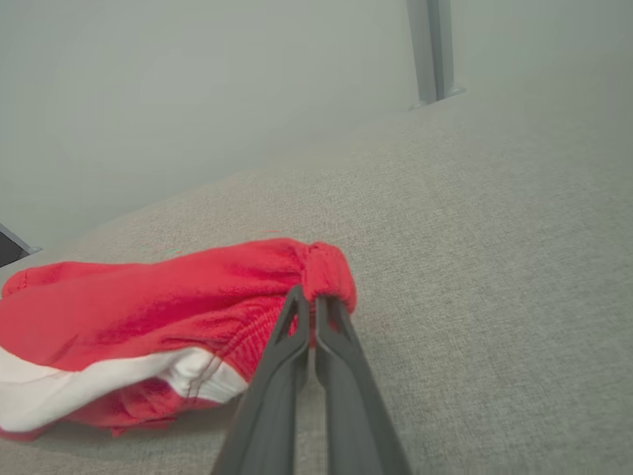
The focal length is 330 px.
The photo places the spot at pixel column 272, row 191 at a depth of 30 cm.
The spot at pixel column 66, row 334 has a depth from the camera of 14 cm.
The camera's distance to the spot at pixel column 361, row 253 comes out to 21 cm.
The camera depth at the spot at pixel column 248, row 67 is 53 cm.
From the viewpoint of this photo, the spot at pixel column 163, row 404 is 12 cm away.
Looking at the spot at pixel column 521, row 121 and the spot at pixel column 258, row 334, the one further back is the spot at pixel column 521, row 121.
